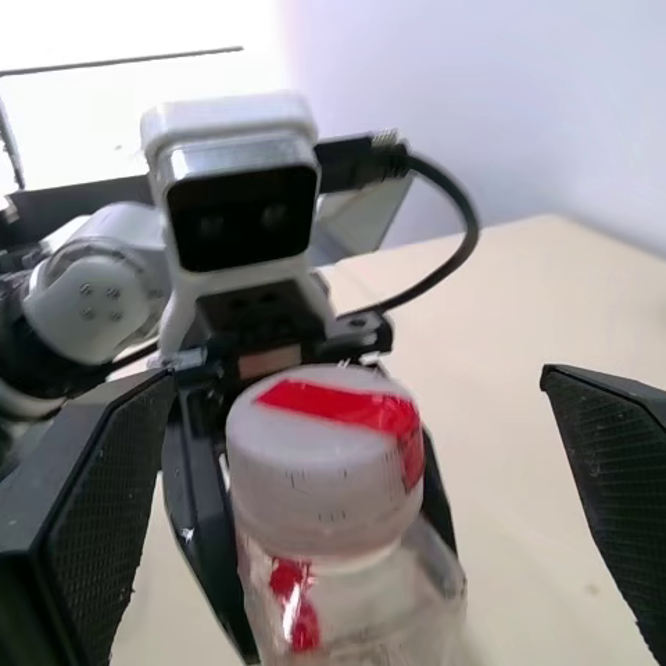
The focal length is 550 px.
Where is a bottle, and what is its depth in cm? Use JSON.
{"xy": [319, 530], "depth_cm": 9.4}
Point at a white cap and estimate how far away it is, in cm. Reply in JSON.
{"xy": [322, 437], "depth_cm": 9.5}
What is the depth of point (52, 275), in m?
0.232
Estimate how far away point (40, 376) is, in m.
0.261
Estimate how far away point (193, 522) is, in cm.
12.5
